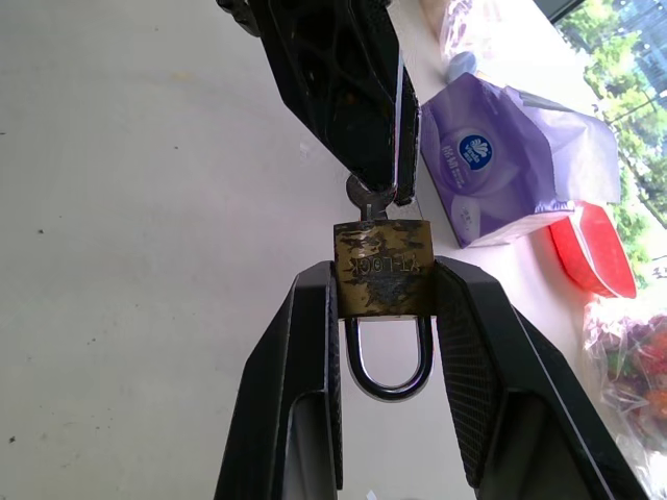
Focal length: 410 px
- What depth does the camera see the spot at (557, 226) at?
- 37.9 cm
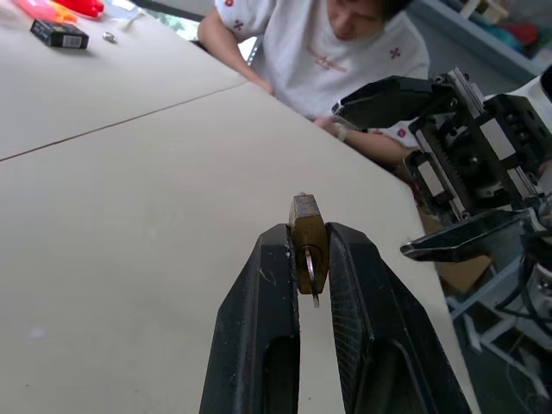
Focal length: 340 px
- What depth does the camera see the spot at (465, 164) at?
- 17.6 cm
